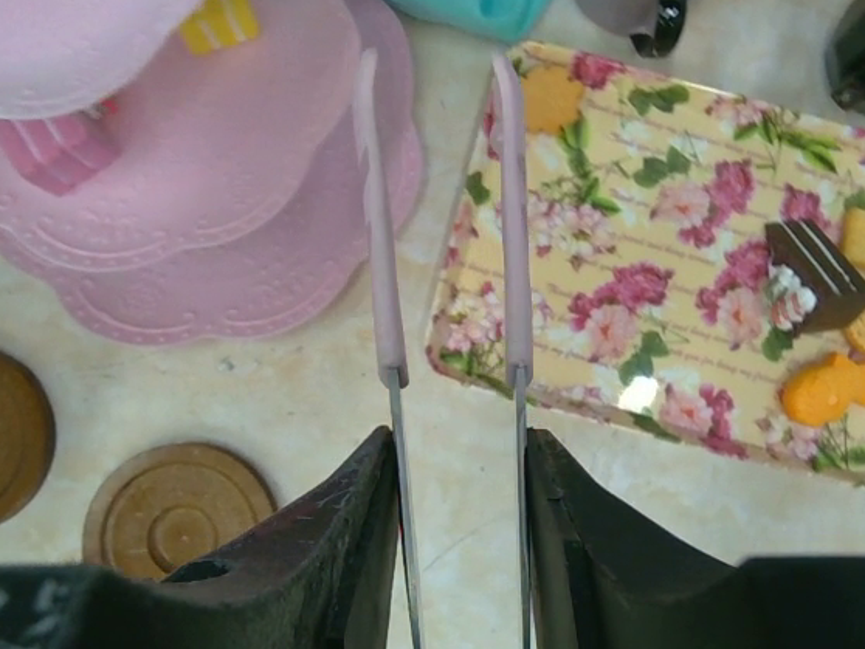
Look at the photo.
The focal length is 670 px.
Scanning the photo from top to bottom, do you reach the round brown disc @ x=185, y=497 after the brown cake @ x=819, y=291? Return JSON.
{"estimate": "yes"}

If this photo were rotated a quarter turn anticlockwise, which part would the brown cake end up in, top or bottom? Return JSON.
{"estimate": "top"}

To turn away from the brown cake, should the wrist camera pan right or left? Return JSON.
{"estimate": "left"}

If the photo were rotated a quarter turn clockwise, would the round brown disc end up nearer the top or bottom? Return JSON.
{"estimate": "top"}

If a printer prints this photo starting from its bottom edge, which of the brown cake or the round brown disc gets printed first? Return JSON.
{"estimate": "the round brown disc"}

